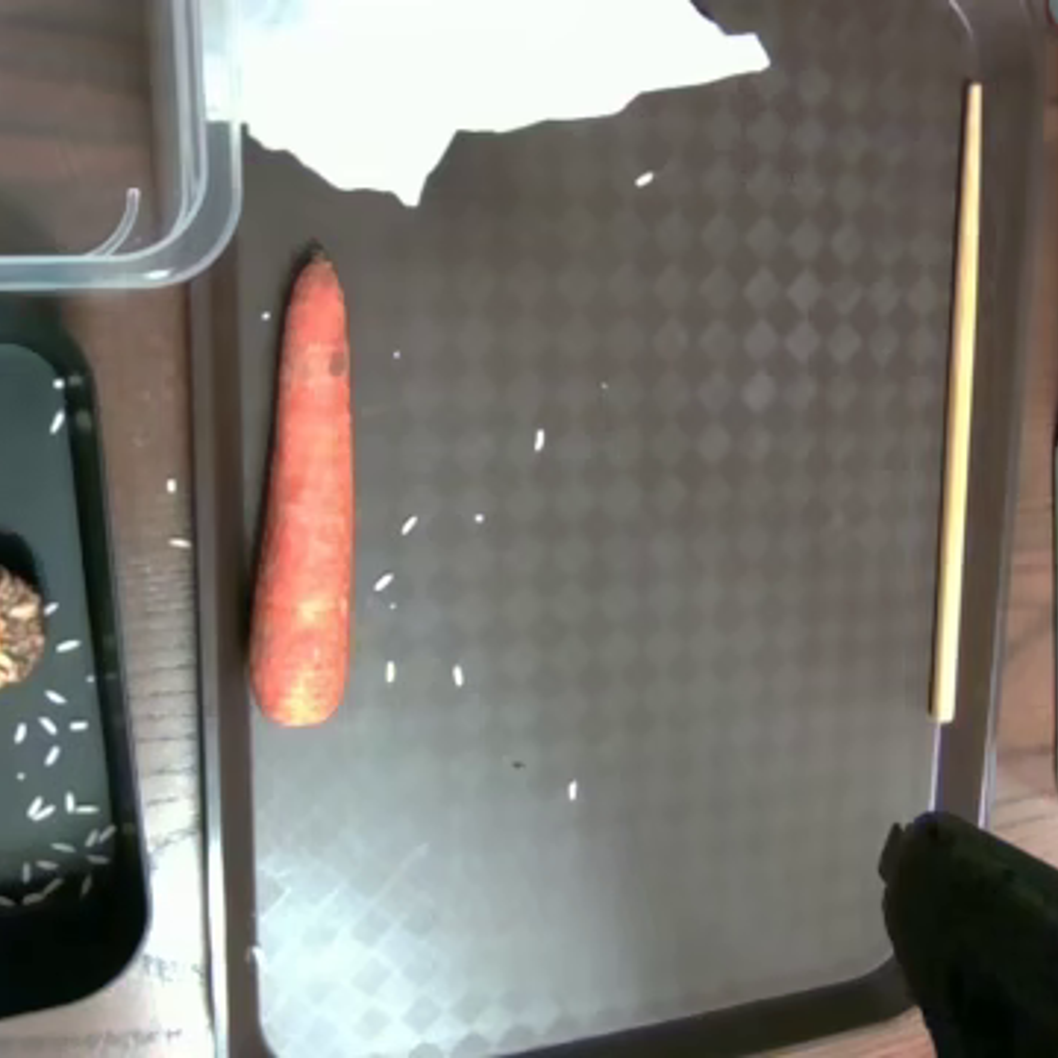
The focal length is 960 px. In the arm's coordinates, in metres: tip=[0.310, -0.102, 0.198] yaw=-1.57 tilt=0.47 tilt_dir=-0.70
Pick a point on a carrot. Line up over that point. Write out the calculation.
Carrot: pixel (304, 577)
Where the gripper would land: (229, 578)
Offset right in the picture ≈ 0.020 m
Offset up in the picture ≈ 0.002 m
Picture right, in the arm's axes = (cos(yaw), sin(yaw)) = (cos(-1.57), sin(-1.57)) = (0.001, -1.000)
Picture up, in the arm's axes = (-sin(yaw), cos(yaw)) = (1.000, 0.001)
Move = offset right × picture right + offset up × picture up = 0.020 × (0.001, -1.000) + 0.002 × (1.000, 0.001) = (0.002, -0.020) m
Target = tip + move = (0.310, -0.102) + (0.002, -0.020) = (0.312, -0.122) m
Length of the move = √(0.002² + (-0.020)²) = 0.02010 m
Already lined up (within 0.02 m)? 0.02010 ≥ 0.02, so no
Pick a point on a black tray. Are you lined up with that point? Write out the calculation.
Black tray: pixel (545, 856)
Where the gripper would land: (229, 578)
Offset right in the picture ≈ 0.107 m
Offset up in the picture ≈ -0.104 m
Picture right, in the arm's axes = (cos(yaw), sin(yaw)) = (cos(-1.57), sin(-1.57)) = (0.001, -1.000)
Picture up, in the arm's axes = (-sin(yaw), cos(yaw)) = (1.000, 0.001)
Move = offset right × picture right + offset up × picture up = 0.107 × (0.001, -1.000) + (-0.104) × (1.000, 0.001) = (-0.104, -0.107) m
Target = tip + move = (0.310, -0.102) + (-0.104, -0.107) = (0.206, -0.209) m
Length of the move = √((-0.104)² + (-0.107)²) = 0.149 m
Lined up (within 0.02 m)? 0.149 ≥ 0.02, so no
